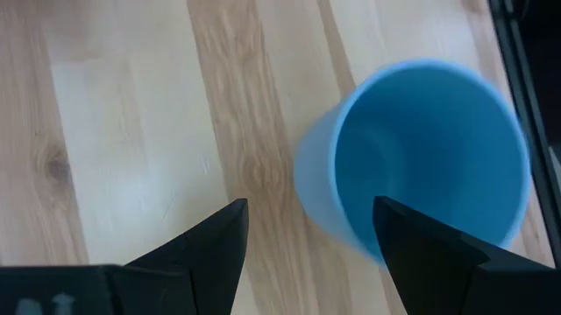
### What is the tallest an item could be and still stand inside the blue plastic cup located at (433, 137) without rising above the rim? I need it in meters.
0.088 metres.

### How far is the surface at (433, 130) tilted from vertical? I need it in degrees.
1°.

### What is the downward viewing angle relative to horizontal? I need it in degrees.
80°.

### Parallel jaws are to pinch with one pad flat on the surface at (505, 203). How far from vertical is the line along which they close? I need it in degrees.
73°.

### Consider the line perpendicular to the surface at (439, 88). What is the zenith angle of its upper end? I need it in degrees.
87°.

